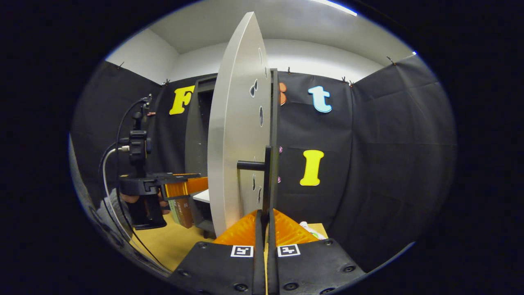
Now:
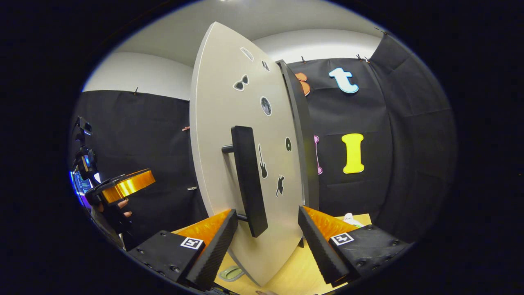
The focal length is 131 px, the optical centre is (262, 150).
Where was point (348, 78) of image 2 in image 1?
[325, 97]
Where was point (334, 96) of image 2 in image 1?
[306, 112]
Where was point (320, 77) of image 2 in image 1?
[298, 91]
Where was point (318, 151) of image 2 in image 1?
[280, 161]
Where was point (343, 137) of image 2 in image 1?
[304, 152]
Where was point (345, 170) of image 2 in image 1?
[302, 182]
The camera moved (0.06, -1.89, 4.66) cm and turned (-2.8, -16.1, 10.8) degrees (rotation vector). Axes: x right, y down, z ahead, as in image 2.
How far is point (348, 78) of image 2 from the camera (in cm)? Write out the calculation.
Match in image 1: (325, 97)
Lens distortion: too large to triangulate
Depth ≈ 70.7 cm
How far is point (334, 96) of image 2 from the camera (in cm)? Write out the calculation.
Match in image 1: (306, 112)
Lens distortion: too large to triangulate
Depth ≈ 78.3 cm
